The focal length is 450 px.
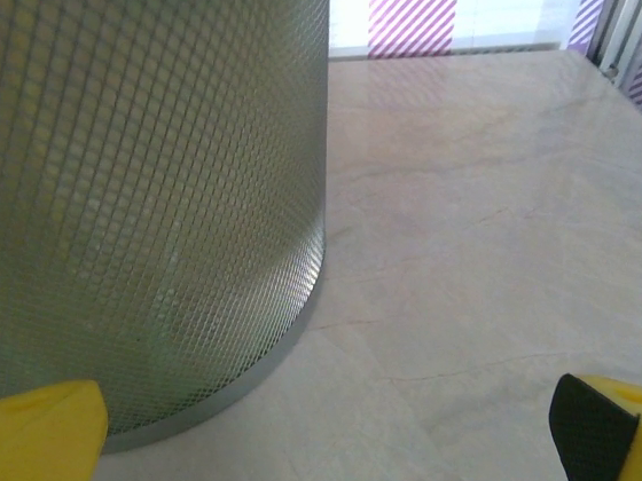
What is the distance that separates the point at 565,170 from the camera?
311 millimetres

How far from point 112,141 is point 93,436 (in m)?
0.06

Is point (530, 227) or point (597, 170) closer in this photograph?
point (530, 227)

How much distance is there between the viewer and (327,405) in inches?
7.98

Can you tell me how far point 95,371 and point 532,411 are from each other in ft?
0.57

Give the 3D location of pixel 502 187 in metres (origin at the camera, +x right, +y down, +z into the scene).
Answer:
(0.122, -0.036, 0.302)

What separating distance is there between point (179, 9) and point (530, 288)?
0.22 meters

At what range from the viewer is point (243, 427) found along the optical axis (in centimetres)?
19.8

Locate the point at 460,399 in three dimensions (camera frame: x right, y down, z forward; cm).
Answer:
(6.2, 7.1, 20.1)

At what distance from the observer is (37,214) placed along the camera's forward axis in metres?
0.10

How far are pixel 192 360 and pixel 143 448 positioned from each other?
2.29 inches

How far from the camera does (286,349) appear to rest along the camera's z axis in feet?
0.72

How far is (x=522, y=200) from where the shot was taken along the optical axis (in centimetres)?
29.1

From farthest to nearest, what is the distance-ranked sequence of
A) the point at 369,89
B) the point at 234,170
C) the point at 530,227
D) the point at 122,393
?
the point at 369,89 → the point at 530,227 → the point at 122,393 → the point at 234,170

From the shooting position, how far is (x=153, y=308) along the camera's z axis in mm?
139

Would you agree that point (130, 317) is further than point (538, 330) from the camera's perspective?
No

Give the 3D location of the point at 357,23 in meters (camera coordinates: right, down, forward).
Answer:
(0.036, -0.219, 0.447)

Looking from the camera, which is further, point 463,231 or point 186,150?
point 463,231

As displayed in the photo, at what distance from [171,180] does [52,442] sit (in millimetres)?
64

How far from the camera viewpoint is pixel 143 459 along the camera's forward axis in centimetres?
19.0

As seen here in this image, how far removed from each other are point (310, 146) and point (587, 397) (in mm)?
120

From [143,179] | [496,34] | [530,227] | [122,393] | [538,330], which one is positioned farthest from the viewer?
[496,34]

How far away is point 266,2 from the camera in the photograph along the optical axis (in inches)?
4.52
